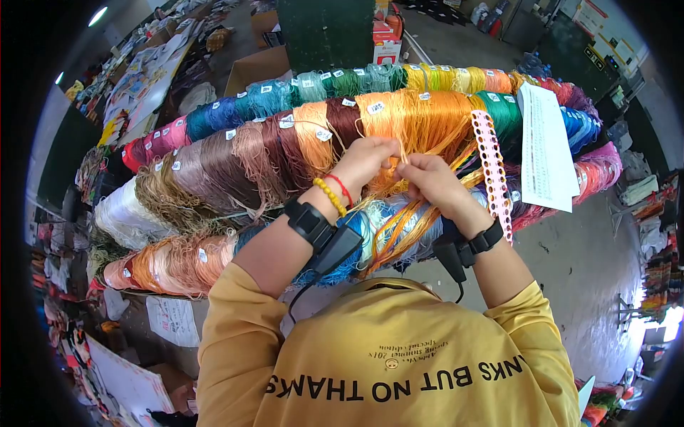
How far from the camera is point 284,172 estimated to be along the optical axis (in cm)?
40.5

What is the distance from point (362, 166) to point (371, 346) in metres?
0.206

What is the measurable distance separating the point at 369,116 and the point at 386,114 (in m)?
0.027

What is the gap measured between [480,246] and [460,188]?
8.1 cm

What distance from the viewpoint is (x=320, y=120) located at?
12.43 inches

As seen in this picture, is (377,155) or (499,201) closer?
(377,155)

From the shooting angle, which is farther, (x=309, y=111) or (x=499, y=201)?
(x=499, y=201)

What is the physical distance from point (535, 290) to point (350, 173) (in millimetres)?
301

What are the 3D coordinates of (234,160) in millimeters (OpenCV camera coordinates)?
(-211, -98, 318)

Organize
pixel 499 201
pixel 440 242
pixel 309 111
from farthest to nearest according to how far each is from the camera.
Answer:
1. pixel 499 201
2. pixel 309 111
3. pixel 440 242

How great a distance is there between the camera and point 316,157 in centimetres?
36.3

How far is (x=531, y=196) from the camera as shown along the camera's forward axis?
364mm

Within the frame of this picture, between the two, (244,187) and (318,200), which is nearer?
(318,200)

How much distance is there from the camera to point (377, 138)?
12.00 inches

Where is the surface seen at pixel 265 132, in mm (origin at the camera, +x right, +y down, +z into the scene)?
(-154, -141, 315)

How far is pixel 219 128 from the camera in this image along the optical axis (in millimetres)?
434

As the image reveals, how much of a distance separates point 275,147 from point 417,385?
373 millimetres

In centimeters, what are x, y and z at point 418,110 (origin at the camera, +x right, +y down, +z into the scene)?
(10.1, -18.8, 33.7)

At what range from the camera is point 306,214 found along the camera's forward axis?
0.815 feet

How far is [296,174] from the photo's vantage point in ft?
1.264

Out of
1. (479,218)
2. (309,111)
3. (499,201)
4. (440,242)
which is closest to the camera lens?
(479,218)

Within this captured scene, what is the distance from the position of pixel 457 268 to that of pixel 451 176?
124 millimetres

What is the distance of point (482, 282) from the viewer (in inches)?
10.72
